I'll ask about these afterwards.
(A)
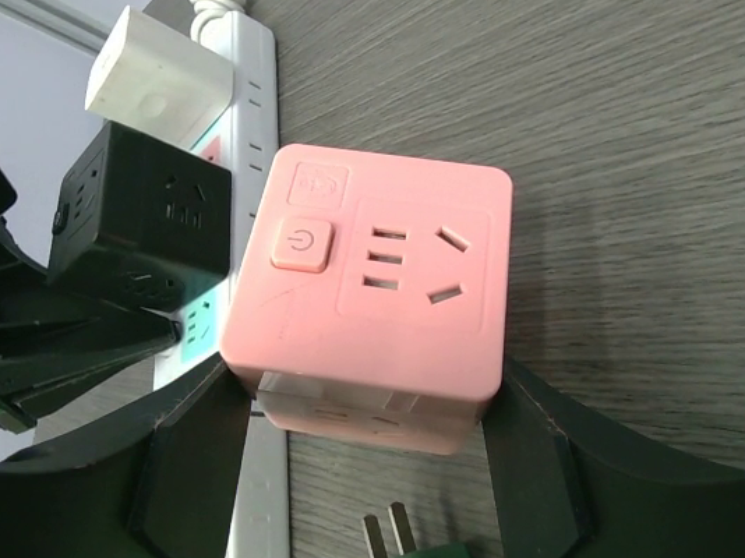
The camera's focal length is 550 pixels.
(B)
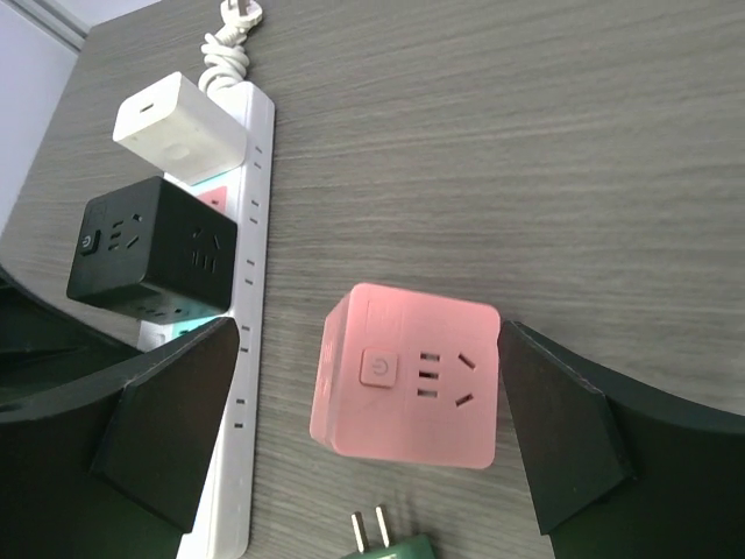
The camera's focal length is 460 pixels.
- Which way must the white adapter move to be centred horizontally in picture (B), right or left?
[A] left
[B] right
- B
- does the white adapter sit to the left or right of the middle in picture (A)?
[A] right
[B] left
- B
